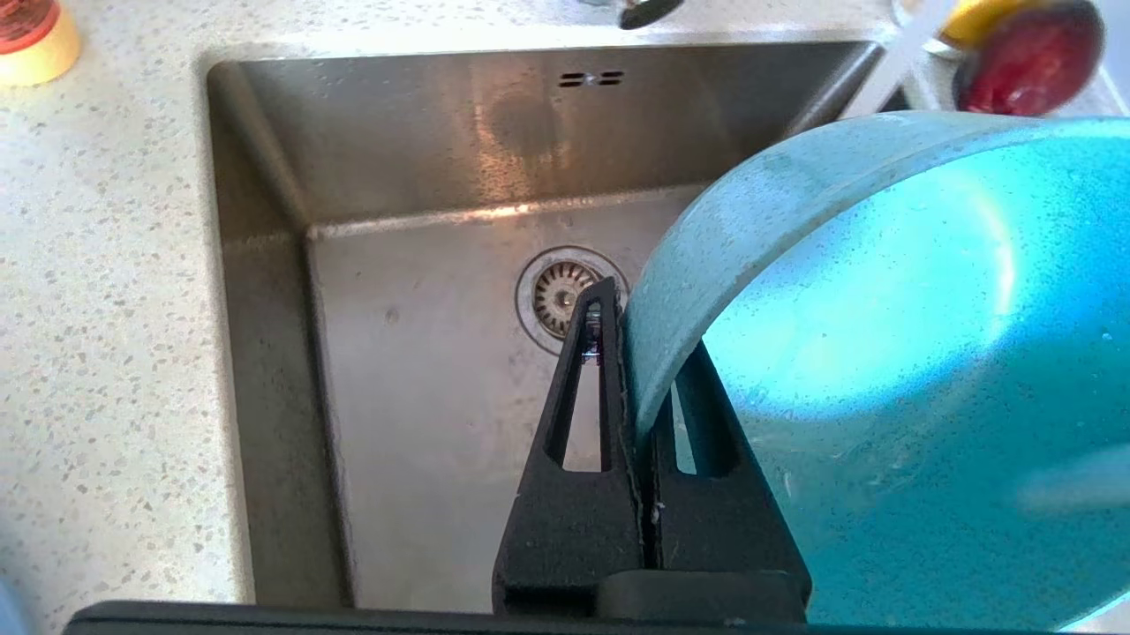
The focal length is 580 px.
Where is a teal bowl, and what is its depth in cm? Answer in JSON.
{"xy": [912, 324], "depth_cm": 16.2}
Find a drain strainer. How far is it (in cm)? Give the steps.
Position in the image: (567, 270)
Endpoints: (522, 326), (602, 256)
Apparent size = √((602 − 522)² + (326 − 256)²) = 106 px
Real size ≈ 10.9 cm
Distance from the camera = focal length × real size ÷ apparent size = 580 × 10.9 ÷ 106 = 59.6 cm
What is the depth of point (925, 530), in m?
0.161
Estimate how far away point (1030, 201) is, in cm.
13.2
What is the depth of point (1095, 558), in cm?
14.2
